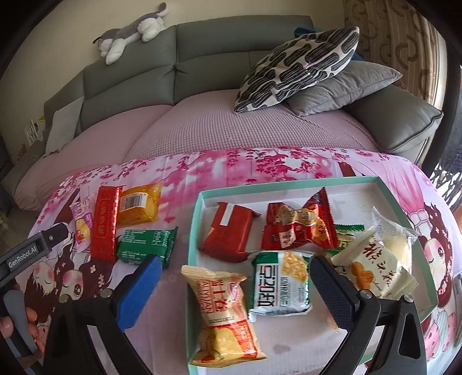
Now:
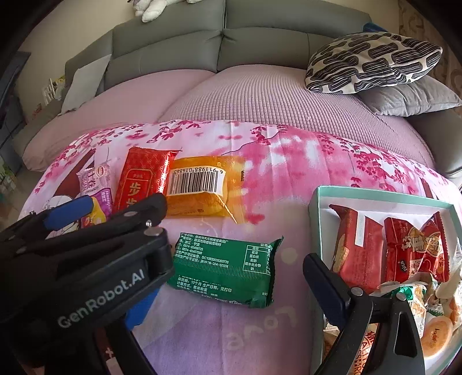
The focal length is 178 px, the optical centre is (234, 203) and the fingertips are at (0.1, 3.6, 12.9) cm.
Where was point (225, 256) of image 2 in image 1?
[144, 238]
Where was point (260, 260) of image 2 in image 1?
[161, 238]
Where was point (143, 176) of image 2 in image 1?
[106, 202]
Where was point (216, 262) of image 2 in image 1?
[140, 242]
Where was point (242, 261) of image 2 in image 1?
[152, 240]
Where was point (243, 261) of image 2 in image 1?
[152, 239]
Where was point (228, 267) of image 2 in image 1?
[145, 243]
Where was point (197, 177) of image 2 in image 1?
[132, 199]
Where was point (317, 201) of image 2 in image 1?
[198, 202]
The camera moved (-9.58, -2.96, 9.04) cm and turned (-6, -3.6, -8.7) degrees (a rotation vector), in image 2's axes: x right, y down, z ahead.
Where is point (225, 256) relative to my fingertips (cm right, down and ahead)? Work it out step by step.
Same point in image 1: (144, 238)
Lens distortion: too large to triangulate
Estimated depth ~ 11.5 cm
Right of the camera = (x - centre x) * depth / focal length = (225 - 234) * 11.5 / 178 = -0.6 cm
Down from the camera = (y - centre y) * depth / focal length = (256 - 203) * 11.5 / 178 = 3.4 cm
From the fingertips = (right, down, depth) - fingertips = (-0.6, 3.4, 11.5) - (0.1, 3.6, 12.9) = (-0.7, -0.2, -1.4) cm
If I closed now, would that point be between the fingertips? yes
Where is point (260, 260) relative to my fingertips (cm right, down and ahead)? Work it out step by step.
Same point in image 1: (161, 238)
Lens distortion: too large to triangulate
Estimated depth ~ 11.3 cm
Right of the camera ~ 1.8 cm
Down from the camera ~ 3.8 cm
From the fingertips = (right, down, depth) - fingertips = (1.8, 3.8, 11.3) - (0.1, 3.6, 12.9) = (1.7, 0.2, -1.6) cm
If I closed now, would that point be between the fingertips? yes
